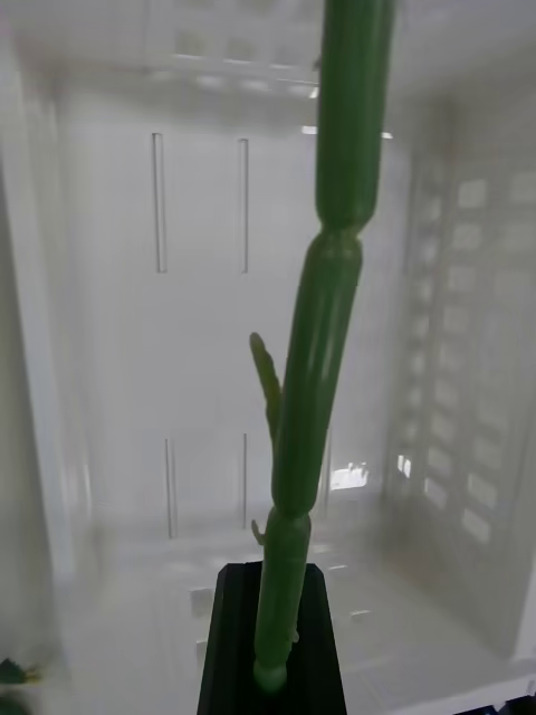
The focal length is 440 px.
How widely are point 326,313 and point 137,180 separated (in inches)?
8.22

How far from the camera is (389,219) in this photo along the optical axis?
10.80 inches

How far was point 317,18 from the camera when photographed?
0.605 feet

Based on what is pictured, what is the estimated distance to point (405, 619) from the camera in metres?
0.278

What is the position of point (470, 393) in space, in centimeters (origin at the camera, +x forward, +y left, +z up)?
(27.1, -12.9, -2.2)

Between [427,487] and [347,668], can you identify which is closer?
[347,668]

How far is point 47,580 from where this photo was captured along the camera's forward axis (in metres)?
0.287

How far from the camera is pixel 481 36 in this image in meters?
0.193

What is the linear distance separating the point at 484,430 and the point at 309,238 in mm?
156

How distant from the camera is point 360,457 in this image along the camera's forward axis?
1.026 ft

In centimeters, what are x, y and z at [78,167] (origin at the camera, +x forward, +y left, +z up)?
(22.6, 9.5, 10.0)

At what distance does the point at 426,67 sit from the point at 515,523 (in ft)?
0.817

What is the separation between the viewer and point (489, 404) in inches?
10.13

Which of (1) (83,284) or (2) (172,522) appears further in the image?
(2) (172,522)

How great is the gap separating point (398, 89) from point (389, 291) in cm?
11.4

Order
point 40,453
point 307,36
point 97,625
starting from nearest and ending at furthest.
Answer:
point 307,36 → point 40,453 → point 97,625

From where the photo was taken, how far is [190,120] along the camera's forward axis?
0.770ft

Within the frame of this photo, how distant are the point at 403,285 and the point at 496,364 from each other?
76 mm

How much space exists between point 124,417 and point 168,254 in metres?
0.101

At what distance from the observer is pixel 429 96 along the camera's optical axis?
0.242 metres

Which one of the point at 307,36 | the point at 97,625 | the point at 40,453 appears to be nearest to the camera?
the point at 307,36

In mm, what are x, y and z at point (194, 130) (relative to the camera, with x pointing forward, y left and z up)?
(236, 37, 124)

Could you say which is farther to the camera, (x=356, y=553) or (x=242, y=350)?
(x=356, y=553)
